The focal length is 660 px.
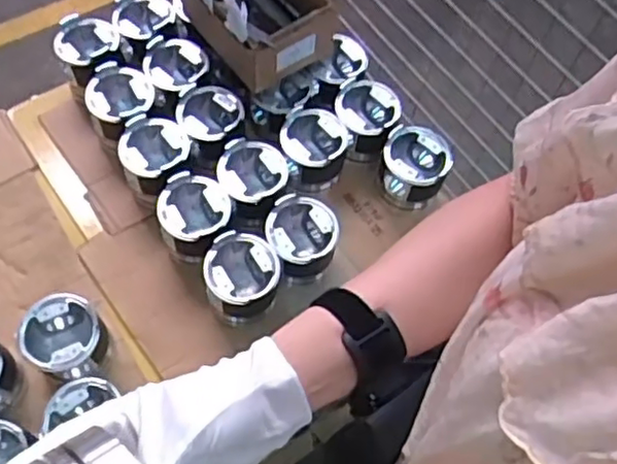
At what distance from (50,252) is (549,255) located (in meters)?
0.851

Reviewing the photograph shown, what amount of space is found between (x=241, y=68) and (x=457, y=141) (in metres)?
0.335

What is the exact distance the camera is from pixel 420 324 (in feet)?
1.386

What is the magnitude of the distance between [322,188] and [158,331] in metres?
0.326

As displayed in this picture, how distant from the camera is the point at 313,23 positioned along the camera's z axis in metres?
0.948

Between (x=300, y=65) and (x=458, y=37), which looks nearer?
(x=458, y=37)

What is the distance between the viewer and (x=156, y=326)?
0.924 metres

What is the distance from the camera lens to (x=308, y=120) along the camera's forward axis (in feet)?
3.328

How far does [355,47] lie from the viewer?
3.478ft

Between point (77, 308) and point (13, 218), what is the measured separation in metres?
0.232

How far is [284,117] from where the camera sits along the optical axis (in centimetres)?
101.0

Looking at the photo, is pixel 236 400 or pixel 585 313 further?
pixel 236 400

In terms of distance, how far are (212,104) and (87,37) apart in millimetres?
243

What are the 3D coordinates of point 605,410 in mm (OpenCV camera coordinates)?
(102, 61, 229)

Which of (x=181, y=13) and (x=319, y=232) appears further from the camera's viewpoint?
(x=181, y=13)

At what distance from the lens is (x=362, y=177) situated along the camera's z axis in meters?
1.066

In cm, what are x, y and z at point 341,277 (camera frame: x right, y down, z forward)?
(4.9, 6.9, 99.6)

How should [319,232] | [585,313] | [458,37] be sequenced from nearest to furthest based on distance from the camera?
[585,313], [458,37], [319,232]

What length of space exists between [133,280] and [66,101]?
1.165ft

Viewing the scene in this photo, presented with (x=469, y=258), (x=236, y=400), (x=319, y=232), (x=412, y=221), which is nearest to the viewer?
(x=236, y=400)

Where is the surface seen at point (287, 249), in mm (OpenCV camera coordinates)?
(-28, 23, 897)

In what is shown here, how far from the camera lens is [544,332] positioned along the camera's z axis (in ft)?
0.835

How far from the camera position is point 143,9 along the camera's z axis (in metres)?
1.096
